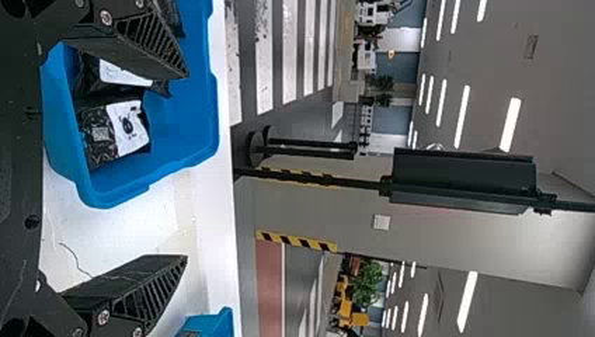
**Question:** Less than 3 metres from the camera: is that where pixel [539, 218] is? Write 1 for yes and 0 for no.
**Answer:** 1

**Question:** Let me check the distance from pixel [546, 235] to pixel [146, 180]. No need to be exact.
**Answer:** approx. 2.8 metres

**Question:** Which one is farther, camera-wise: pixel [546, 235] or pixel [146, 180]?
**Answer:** pixel [546, 235]

